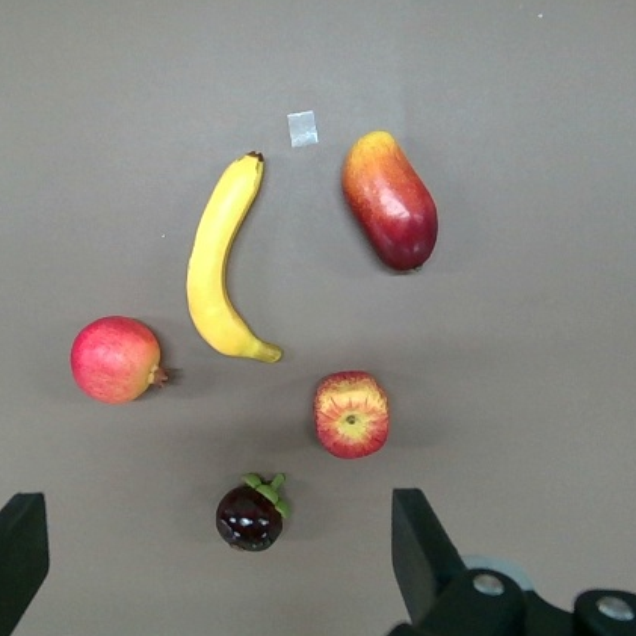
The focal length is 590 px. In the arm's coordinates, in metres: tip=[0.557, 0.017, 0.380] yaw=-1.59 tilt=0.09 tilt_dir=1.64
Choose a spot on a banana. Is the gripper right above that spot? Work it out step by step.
Banana: at (219, 325)
Going straight down, the gripper lands at: (285, 309)
Offset right in the picture ≈ -0.056 m
Offset up in the picture ≈ -0.008 m
Picture right, in the arm's axes = (cos(yaw), sin(yaw)) = (cos(-1.59), sin(-1.59)) = (-0.019, -1.000)
Picture up, in the arm's axes = (-sin(yaw), cos(yaw)) = (1.000, -0.019)
Move = offset right * picture right + offset up * picture up = -0.056 * (-0.019, -1.000) + (-0.008) * (1.000, -0.019) = (-0.007, 0.056) m
Goal = tip + move = (0.557, 0.017) + (-0.007, 0.056) = (0.550, 0.073) m
Distance to move = sqrt((-0.007)^2 + 0.056^2) = 0.056 m
Lined up (within 0.02 m)? 0.056 >= 0.02, so no
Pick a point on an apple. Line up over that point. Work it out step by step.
Apple: at (351, 405)
Going straight down, the gripper lands at: (285, 309)
Offset right in the picture ≈ 0.056 m
Offset up in the picture ≈ -0.071 m
Picture right, in the arm's axes = (cos(yaw), sin(yaw)) = (cos(-1.59), sin(-1.59)) = (-0.019, -1.000)
Picture up, in the arm's axes = (-sin(yaw), cos(yaw)) = (1.000, -0.019)
Move = offset right * picture right + offset up * picture up = 0.056 * (-0.019, -1.000) + (-0.071) * (1.000, -0.019) = (-0.072, -0.055) m
Goal = tip + move = (0.557, 0.017) + (-0.072, -0.055) = (0.485, -0.038) m
Distance to move = sqrt((-0.072)^2 + (-0.055)^2) = 0.091 m
Lined up to begin with (within 0.02 m)? 0.091 >= 0.02, so no
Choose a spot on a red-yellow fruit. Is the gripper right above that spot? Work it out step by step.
Red-yellow fruit: at (387, 197)
Going straight down, the gripper lands at: (285, 309)
Offset right in the picture ≈ 0.088 m
Offset up in the picture ≈ 0.100 m
Picture right, in the arm's axes = (cos(yaw), sin(yaw)) = (cos(-1.59), sin(-1.59)) = (-0.019, -1.000)
Picture up, in the arm's axes = (-sin(yaw), cos(yaw)) = (1.000, -0.019)
Move = offset right * picture right + offset up * picture up = 0.088 * (-0.019, -1.000) + 0.100 * (1.000, -0.019) = (0.098, -0.090) m
Goal = tip + move = (0.557, 0.017) + (0.098, -0.090) = (0.655, -0.073) m
Distance to move = sqrt(0.098^2 + (-0.090)^2) = 0.133 m
Lined up (within 0.02 m)? 0.133 >= 0.02, so no
